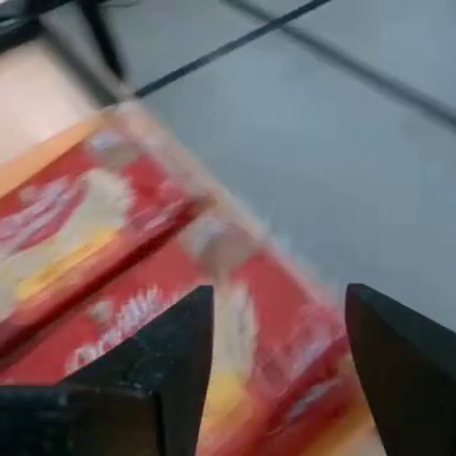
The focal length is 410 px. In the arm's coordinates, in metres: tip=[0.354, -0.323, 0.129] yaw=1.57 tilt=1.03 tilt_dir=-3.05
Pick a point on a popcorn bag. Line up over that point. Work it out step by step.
Popcorn bag: at (4, 271)
Where the gripper would land: (293, 381)
Error right in the picture ~ -0.157 m
Error up in the picture ~ 0.069 m
Picture right, in the arm's axes = (cos(yaw), sin(yaw)) = (cos(1.57), sin(1.57)) = (0.001, 1.000)
Picture up, in the arm's axes = (-sin(yaw), cos(yaw)) = (-1.000, 0.001)
Move = error right * picture right + error up * picture up = -0.157 * (0.001, 1.000) + 0.069 * (-1.000, 0.001) = (-0.069, -0.157) m
Goal = tip + move = (0.354, -0.323) + (-0.069, -0.157) = (0.285, -0.480) m
Distance to move = sqrt((-0.069)**2 + (-0.157)**2) = 0.171 m
Lined up to begin with (within 0.02 m)? 0.171 >= 0.02, so no
